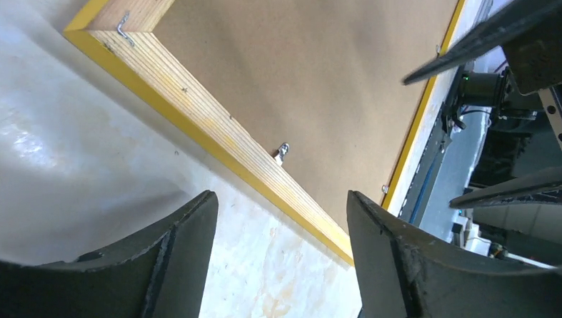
[request] What's the range from the camera to pixel x=417, y=103?
A) 19.7cm B) 39.1cm C) 27.7cm
[reply] B
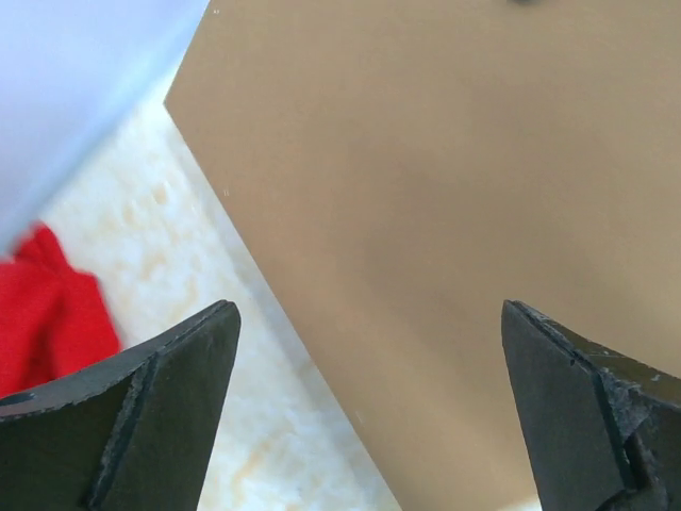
[request] What's the range from the camera to pixel x=106, y=482?
A) 8.0cm B) 4.8cm
[reply] A
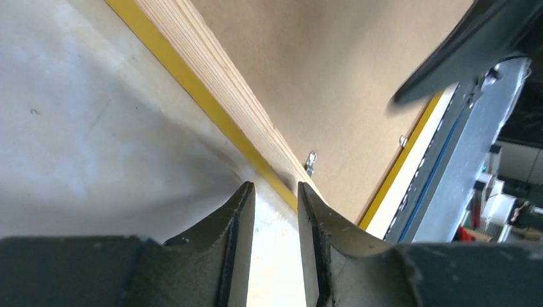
[request] What's the range from the camera to pixel x=264, y=68?
A) 23.3cm B) 13.4cm C) 7.7cm D) 40.8cm
[reply] B
